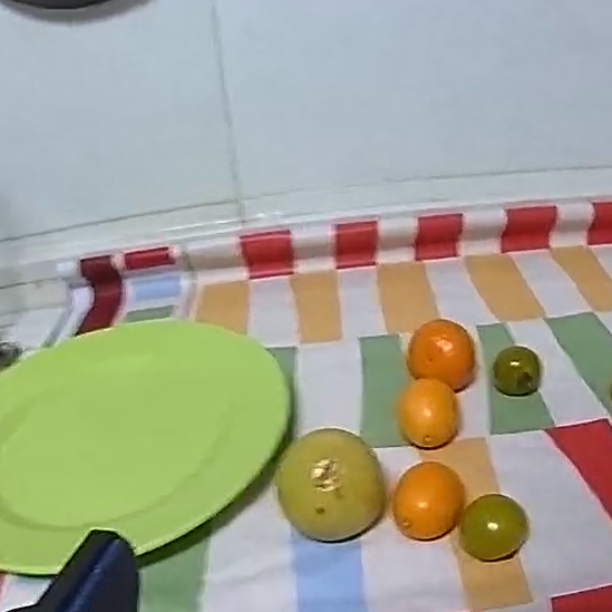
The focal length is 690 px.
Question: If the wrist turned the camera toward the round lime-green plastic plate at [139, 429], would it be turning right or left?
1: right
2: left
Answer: 2

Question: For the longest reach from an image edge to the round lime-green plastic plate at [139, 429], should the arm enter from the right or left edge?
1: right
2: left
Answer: 1

